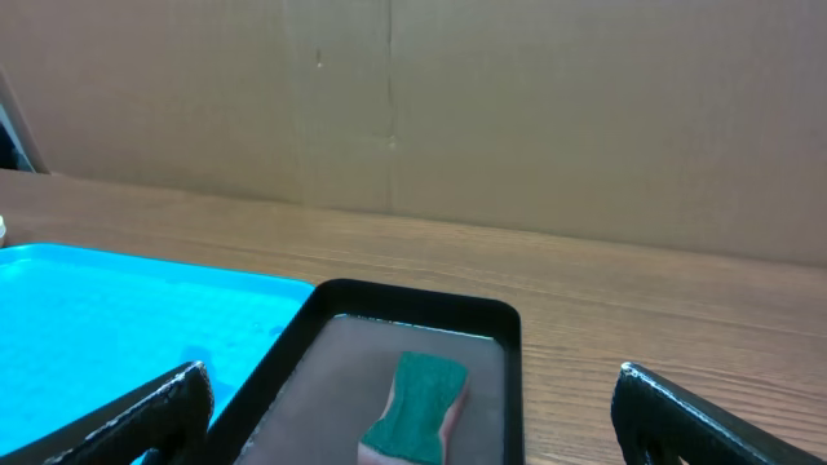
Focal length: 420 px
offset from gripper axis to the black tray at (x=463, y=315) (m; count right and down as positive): 0.048, 0.161
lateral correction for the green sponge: right
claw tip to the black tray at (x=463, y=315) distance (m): 0.300
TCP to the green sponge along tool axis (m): 0.161
